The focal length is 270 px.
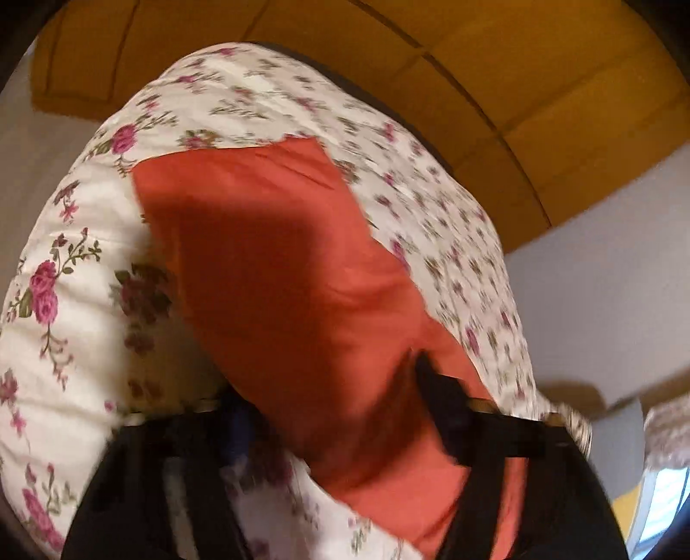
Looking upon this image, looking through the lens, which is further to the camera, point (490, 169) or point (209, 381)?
point (490, 169)

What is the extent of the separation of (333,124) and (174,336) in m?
0.25

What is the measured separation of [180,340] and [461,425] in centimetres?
11.0

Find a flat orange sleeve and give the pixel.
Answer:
[276, 258]

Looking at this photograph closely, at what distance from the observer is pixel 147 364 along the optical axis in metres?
0.08

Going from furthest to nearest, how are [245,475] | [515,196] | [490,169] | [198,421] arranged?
[515,196] → [490,169] → [245,475] → [198,421]

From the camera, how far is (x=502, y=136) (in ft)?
2.15

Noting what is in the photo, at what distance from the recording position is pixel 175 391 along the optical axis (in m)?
0.08

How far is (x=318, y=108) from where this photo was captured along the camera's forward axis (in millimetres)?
243

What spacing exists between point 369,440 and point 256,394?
1.83 inches

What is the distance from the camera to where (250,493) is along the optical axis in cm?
8.5

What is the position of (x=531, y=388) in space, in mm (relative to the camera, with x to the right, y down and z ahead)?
(287, 154, 311)

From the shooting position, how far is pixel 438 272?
263 millimetres

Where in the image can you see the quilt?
(64, 301)

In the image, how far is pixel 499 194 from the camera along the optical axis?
0.91 m

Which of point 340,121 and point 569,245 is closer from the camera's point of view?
point 340,121

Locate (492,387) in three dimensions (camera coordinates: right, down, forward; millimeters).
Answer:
(160, 107, 241)

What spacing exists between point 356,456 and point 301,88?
1.121 feet

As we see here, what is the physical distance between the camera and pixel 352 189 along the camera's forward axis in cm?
21.9
